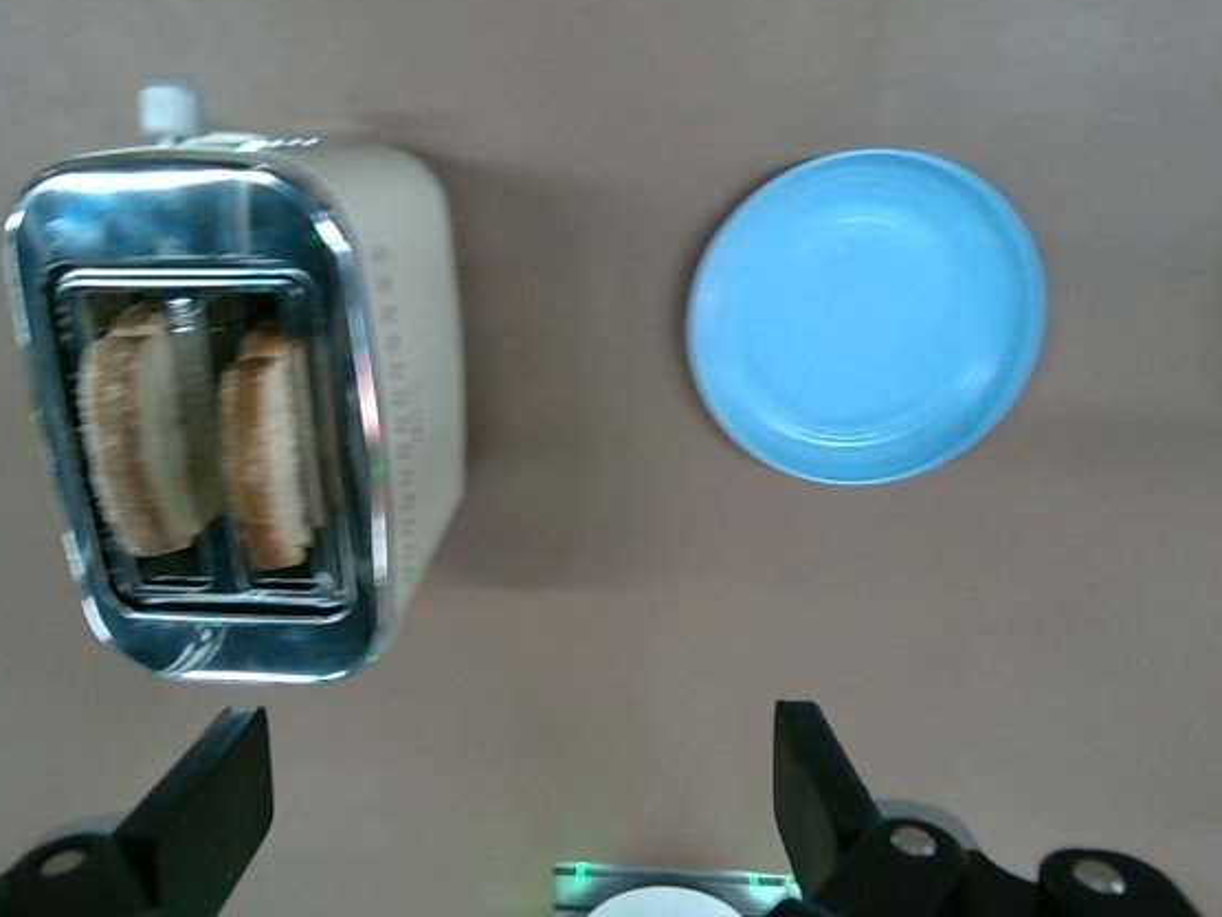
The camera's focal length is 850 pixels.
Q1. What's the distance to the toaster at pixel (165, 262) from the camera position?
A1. 34.2cm.

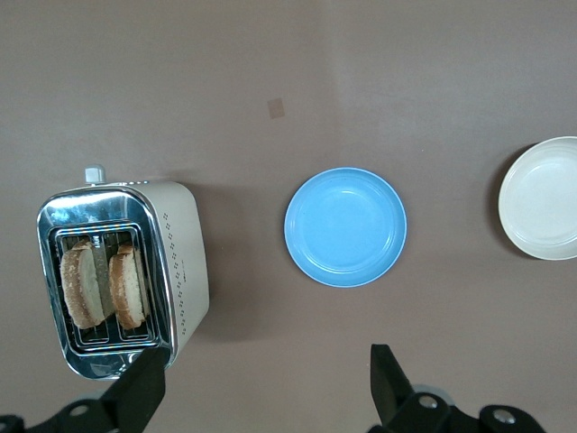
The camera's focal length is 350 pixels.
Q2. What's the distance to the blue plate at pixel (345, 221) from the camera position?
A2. 58.5cm.

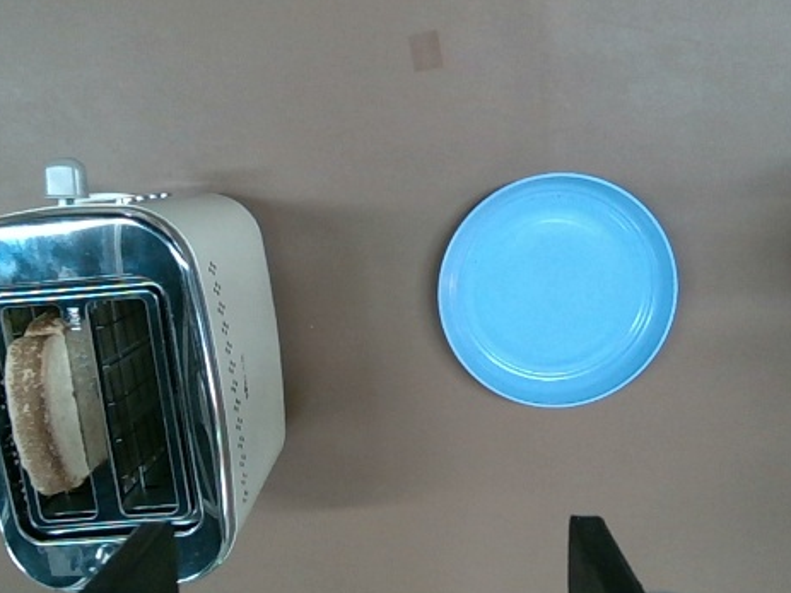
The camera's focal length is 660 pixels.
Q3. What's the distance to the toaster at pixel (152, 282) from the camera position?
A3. 38.7cm.

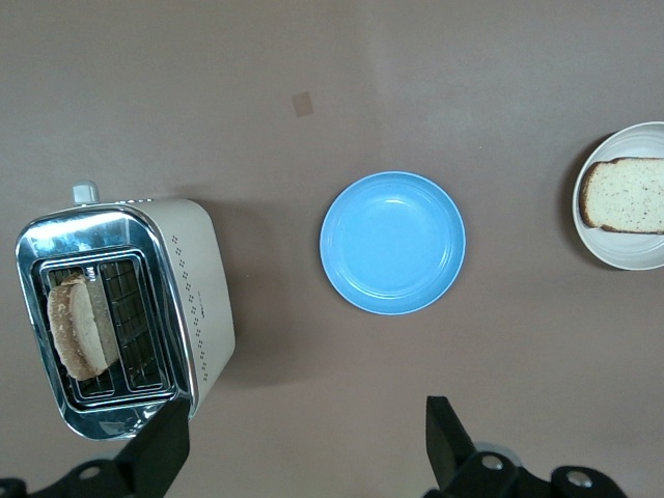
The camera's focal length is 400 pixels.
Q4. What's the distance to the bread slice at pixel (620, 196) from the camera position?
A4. 54.6cm.

